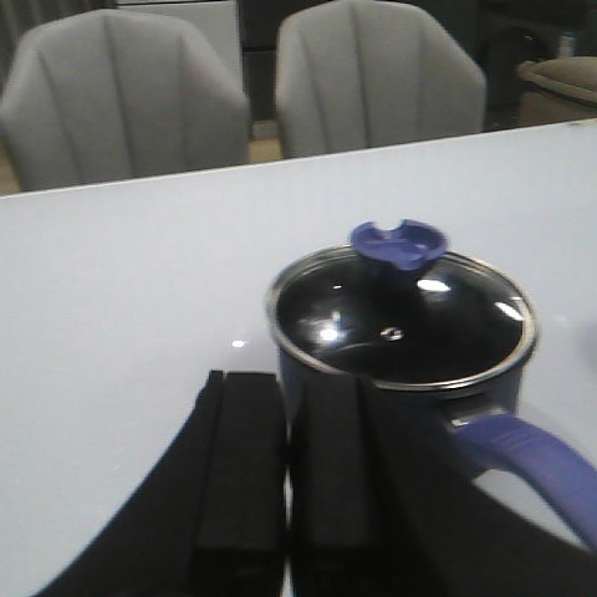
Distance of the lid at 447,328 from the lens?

35.7 cm.

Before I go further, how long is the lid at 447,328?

16.4 cm.

